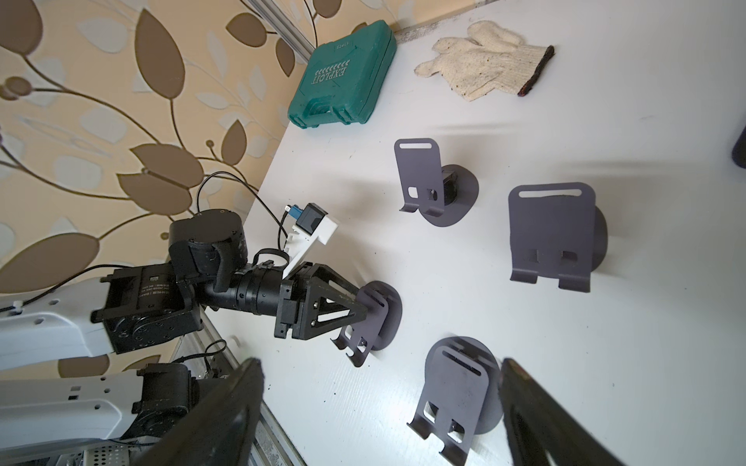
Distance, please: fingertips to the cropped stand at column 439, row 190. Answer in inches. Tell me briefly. The cropped stand at column 439, row 190 is 9.1 in away.
